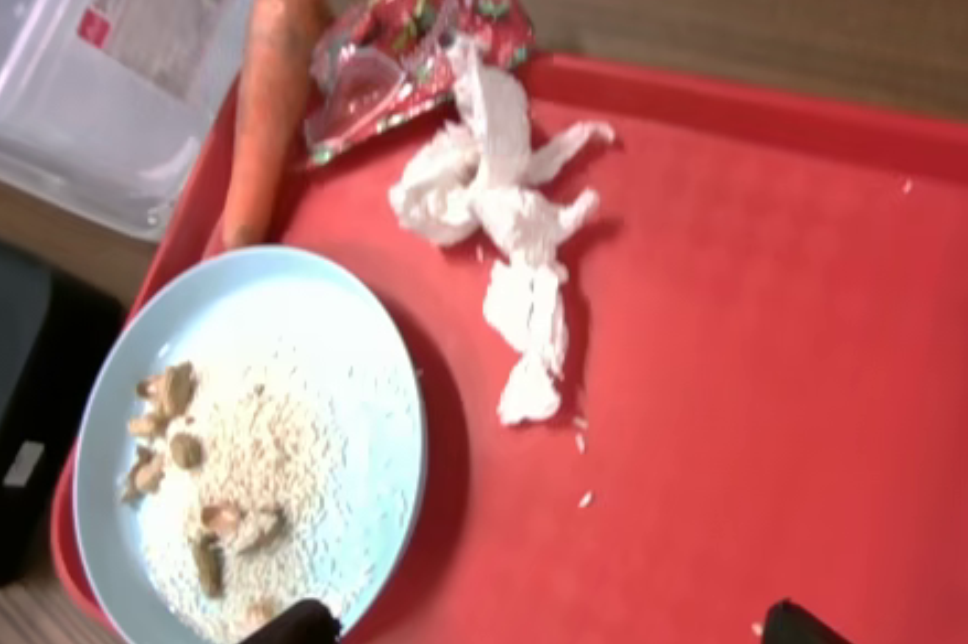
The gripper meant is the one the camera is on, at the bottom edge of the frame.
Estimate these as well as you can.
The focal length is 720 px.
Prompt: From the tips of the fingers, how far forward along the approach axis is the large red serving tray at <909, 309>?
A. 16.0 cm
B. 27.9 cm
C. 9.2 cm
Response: A

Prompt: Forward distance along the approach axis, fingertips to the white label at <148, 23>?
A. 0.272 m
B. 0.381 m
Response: A

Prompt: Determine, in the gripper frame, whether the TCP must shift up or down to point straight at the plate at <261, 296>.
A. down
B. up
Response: A

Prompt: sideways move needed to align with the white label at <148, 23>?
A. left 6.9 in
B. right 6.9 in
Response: A

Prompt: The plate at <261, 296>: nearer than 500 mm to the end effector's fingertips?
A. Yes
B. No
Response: A

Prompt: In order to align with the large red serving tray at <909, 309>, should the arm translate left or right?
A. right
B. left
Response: A

